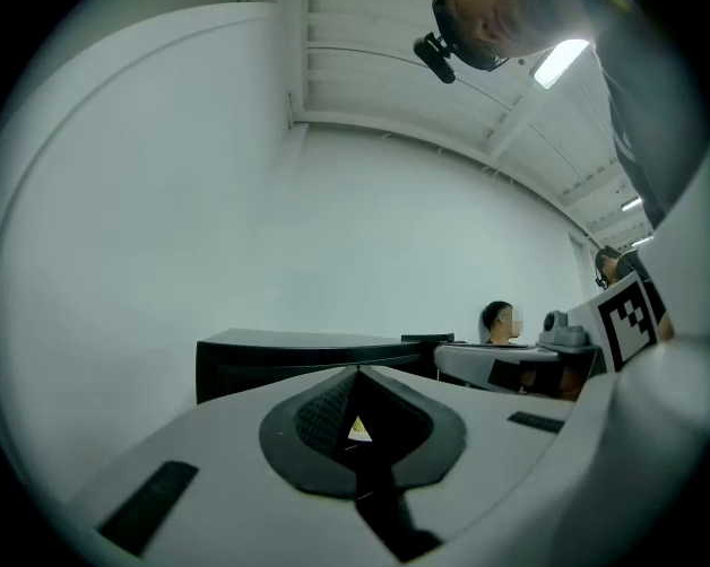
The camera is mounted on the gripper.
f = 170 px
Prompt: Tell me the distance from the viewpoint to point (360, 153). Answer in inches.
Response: It's about 49.1 in away.

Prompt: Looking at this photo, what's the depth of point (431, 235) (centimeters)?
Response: 116.8 cm.

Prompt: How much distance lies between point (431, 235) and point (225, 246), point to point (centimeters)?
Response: Best guess: 127.2 cm.

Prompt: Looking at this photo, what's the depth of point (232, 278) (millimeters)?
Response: Point (232, 278) sits about 738 mm away.

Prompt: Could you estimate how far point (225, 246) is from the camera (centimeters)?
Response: Roughly 66.5 cm from the viewpoint.

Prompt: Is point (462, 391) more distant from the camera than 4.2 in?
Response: Nope.

